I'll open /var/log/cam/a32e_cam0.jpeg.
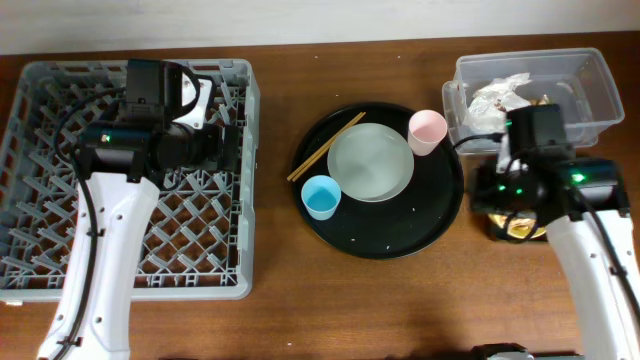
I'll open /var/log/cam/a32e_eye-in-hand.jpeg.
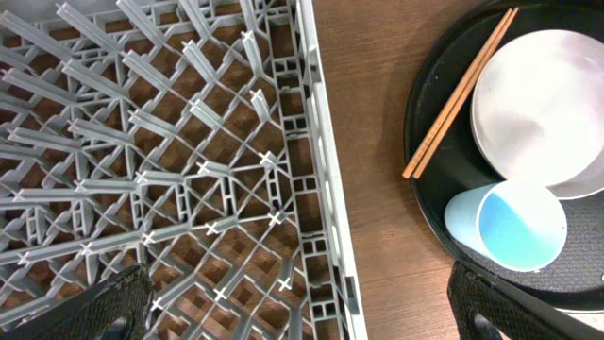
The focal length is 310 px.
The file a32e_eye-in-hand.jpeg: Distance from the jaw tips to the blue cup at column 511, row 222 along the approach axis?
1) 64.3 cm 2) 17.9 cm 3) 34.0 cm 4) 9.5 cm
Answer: 2) 17.9 cm
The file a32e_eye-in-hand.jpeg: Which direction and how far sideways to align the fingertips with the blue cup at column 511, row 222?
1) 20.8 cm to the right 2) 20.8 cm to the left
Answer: 1) 20.8 cm to the right
